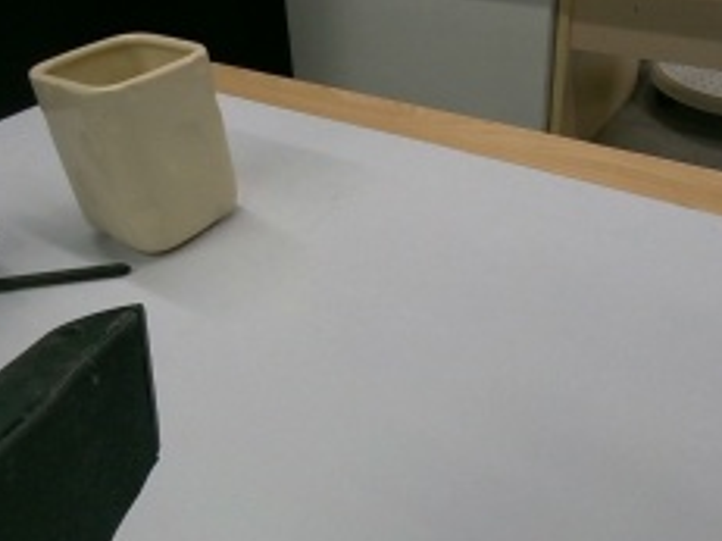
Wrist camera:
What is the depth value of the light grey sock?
I can't find the light grey sock in this picture.
